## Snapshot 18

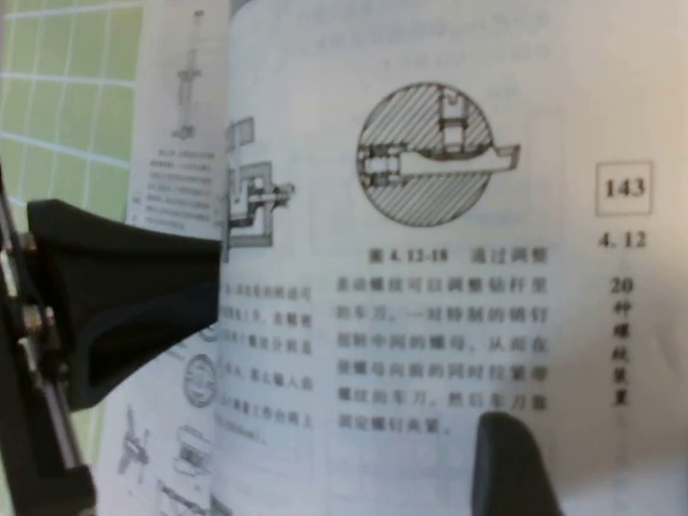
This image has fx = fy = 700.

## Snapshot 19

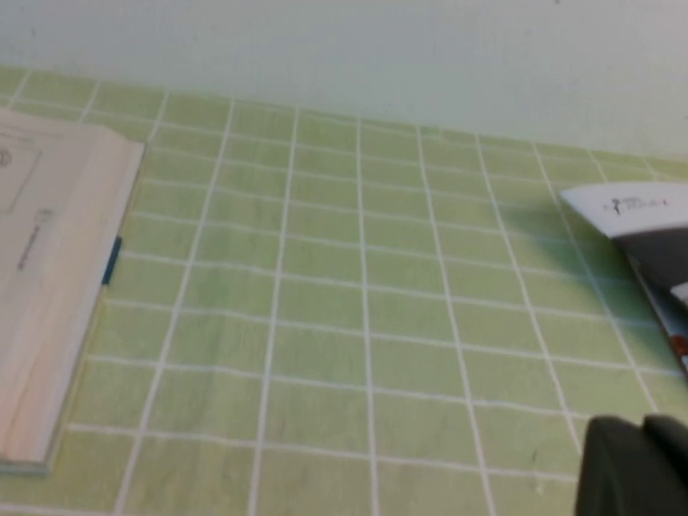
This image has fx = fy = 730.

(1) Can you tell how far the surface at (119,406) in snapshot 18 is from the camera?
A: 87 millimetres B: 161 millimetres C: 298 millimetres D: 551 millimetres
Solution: C
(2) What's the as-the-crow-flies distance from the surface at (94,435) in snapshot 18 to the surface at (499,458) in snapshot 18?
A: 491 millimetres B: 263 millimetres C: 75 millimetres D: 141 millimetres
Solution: B
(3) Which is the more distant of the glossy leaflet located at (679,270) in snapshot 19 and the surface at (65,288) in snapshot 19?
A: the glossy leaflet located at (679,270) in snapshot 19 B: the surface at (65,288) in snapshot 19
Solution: A
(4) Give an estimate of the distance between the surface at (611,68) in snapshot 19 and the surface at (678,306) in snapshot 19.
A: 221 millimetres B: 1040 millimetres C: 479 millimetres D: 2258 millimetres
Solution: A
